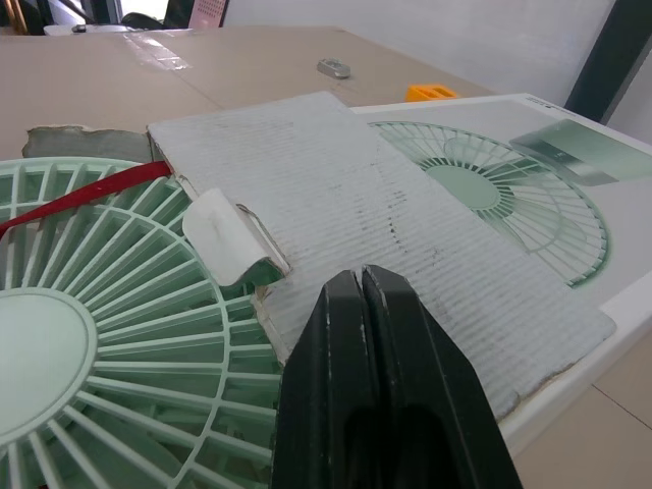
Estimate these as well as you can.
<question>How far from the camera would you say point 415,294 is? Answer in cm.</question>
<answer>8.3 centimeters</answer>
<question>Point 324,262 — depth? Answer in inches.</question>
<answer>4.5 inches</answer>
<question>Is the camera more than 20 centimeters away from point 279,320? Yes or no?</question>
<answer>no</answer>
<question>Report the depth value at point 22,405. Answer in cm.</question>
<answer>8.4 centimeters</answer>
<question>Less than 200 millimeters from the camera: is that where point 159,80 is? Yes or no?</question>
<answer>no</answer>
